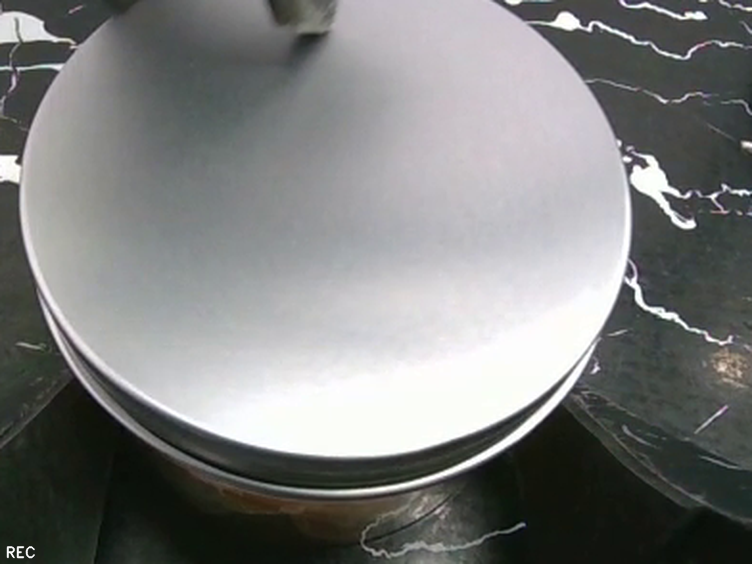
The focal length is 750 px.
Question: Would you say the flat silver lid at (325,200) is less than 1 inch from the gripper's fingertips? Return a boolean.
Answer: False

